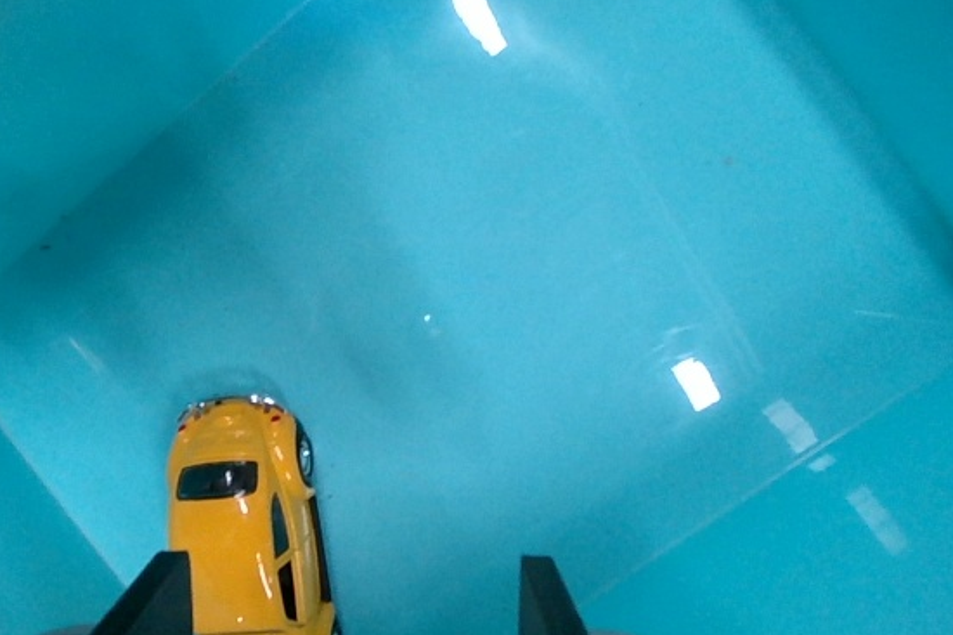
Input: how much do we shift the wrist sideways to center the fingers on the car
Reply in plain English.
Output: Looks like 3.5cm to the left.
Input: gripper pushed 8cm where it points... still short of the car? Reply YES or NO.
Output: NO
